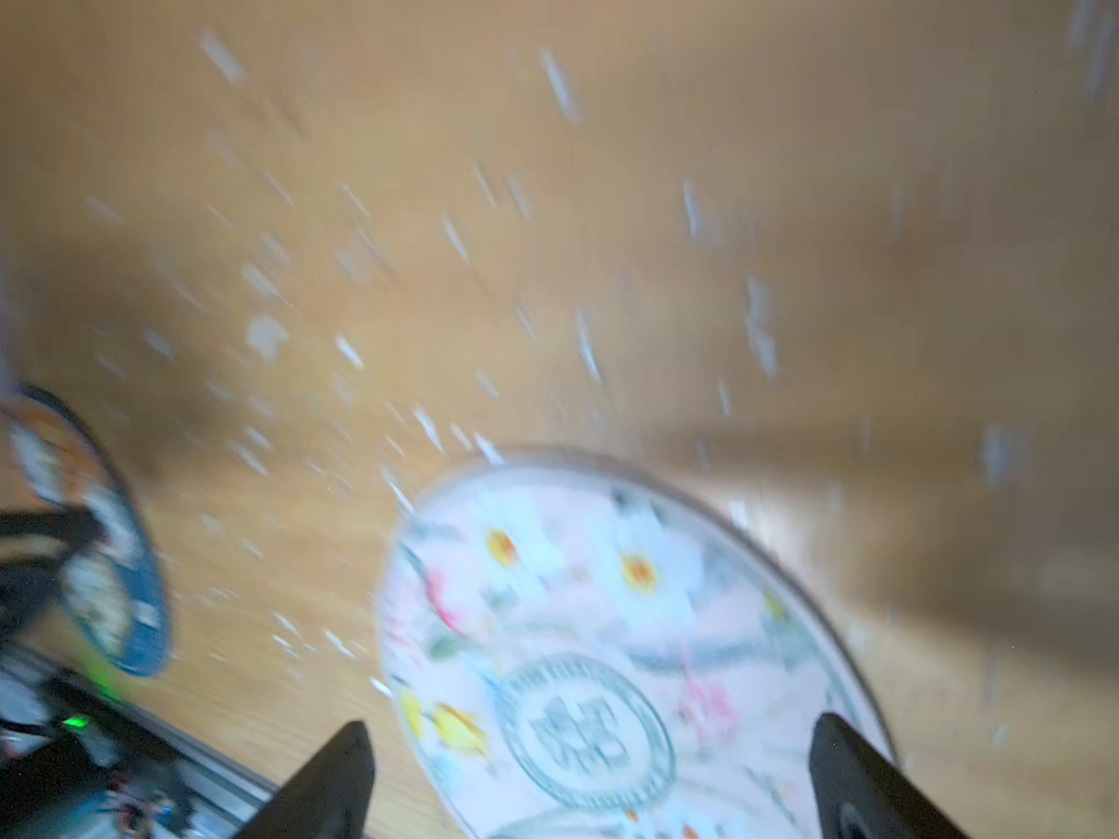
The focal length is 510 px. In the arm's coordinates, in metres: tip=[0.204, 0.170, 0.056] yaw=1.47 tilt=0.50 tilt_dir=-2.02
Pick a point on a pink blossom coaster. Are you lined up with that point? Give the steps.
Pink blossom coaster: at (614, 665)
Going straight down, the gripper lands at: (660, 606)
Gap right in the picture ≈ -0.013 m
Gap up in the picture ≈ -0.022 m
Picture right, in the arm's axes = (cos(yaw), sin(yaw)) = (cos(1.47), sin(1.47)) = (0.101, 0.995)
Picture up, in the arm's axes = (-sin(yaw), cos(yaw)) = (-0.995, 0.101)
Move = gap right × picture right + gap up × picture up = -0.013 × (0.101, 0.995) + (-0.022) × (-0.995, 0.101) = (0.021, -0.015) m
New position = tip + move = (0.204, 0.170) + (0.021, -0.015) = (0.225, 0.155) m
Distance to move = √(0.021² + (-0.015)²) = 0.026 m
Lined up (within 0.02 m)? 0.026 ≥ 0.02, so no
